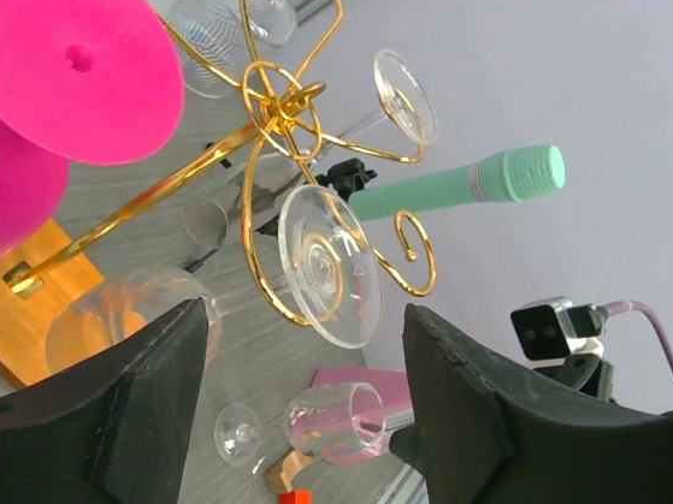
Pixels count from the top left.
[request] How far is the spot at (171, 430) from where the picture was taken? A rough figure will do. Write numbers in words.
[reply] One hundred eleven millimetres
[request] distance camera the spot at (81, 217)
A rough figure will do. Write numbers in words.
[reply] Five hundred eight millimetres
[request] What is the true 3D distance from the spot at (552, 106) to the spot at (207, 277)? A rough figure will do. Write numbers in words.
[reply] Four hundred eighty-five millimetres
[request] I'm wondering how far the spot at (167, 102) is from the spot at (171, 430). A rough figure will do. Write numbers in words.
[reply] One hundred twenty-one millimetres
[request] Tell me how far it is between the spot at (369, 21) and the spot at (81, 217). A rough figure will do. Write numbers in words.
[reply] Five hundred seven millimetres
